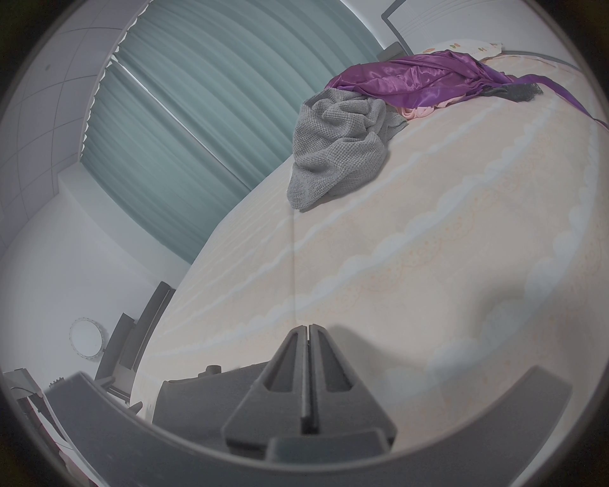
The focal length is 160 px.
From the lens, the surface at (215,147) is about 1233 mm away.
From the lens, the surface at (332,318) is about 102 mm away.
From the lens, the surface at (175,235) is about 1836 mm away.
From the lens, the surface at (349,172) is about 160 mm away.
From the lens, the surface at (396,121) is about 206 mm away.
